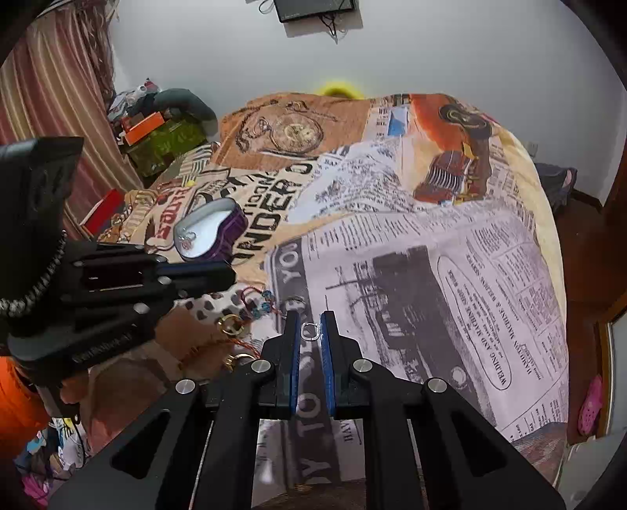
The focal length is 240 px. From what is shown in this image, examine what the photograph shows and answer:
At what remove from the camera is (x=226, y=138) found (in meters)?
0.540

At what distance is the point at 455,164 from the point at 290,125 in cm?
39.5

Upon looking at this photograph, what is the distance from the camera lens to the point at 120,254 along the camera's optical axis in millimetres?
132

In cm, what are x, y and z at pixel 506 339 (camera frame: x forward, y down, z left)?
(13.7, 6.5, -16.3)

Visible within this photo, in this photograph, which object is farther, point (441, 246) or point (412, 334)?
point (441, 246)

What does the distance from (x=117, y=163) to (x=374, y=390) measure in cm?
202.0

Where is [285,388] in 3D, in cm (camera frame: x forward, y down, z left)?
(7.2, 4.3, 0.7)

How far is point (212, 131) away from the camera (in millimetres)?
1565

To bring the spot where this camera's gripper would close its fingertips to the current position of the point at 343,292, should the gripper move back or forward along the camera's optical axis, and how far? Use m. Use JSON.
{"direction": "forward", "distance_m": 0.061}

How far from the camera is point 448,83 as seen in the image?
2.785ft

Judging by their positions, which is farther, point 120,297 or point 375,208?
point 375,208

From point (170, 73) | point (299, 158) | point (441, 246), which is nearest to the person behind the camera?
point (441, 246)

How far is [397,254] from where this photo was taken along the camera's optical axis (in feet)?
0.663

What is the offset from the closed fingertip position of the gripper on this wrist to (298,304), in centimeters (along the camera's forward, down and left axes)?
(5.8, -0.1, 0.7)

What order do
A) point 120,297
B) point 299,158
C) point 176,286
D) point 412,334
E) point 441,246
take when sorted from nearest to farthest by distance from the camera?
point 120,297 < point 176,286 < point 412,334 < point 441,246 < point 299,158

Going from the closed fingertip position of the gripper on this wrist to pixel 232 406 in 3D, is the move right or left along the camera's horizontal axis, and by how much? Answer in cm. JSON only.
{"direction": "left", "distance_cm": 2.3}

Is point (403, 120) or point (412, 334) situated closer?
point (412, 334)

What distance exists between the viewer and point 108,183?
4.240 ft

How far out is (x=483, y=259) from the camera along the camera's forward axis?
19.1cm

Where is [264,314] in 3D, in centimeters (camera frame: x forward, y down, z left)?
(18.5, 4.3, 3.2)

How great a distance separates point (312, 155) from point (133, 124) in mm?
1443

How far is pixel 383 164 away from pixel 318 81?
1.157 metres

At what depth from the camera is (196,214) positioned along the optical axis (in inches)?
12.29

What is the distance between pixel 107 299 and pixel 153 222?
1.098 ft

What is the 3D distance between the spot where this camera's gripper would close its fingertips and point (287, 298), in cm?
6.5

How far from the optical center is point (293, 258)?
20.7 centimetres

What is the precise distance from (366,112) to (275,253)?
23.68 inches
